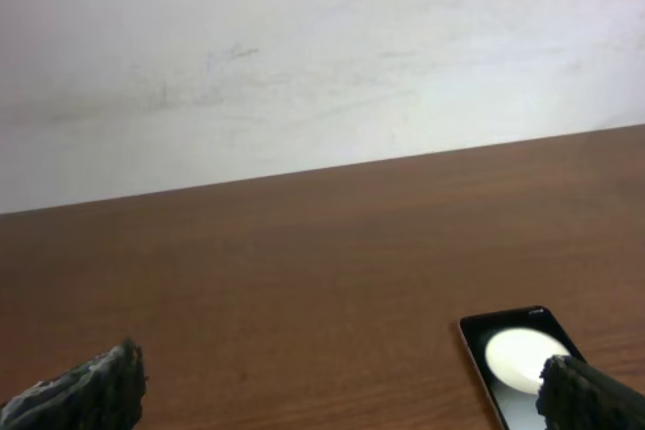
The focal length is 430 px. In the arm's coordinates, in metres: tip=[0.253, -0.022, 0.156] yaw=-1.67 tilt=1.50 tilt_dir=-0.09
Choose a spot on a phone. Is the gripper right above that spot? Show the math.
Phone: pixel (513, 339)
Going straight down, the gripper lands: below the image
Offset right in the image ≈ 0.098 m
Offset up in the image ≈ 0.156 m
Image right, in the arm's axes = (cos(yaw), sin(yaw)) = (cos(-1.67), sin(-1.67)) = (-0.099, -0.995)
Image up, in the arm's axes = (-sin(yaw), cos(yaw)) = (0.995, -0.099)
Move = offset right · image right + offset up · image up = 0.098 · (-0.099, -0.995) + 0.156 · (0.995, -0.099) = (0.146, -0.113) m
New position = tip + move = (0.253, -0.022) + (0.146, -0.113) = (0.399, -0.135) m
Distance to move = √(0.146² + (-0.113)²) = 0.185 m
Lined up (within 0.02 m)? 0.185 ≥ 0.02, so no
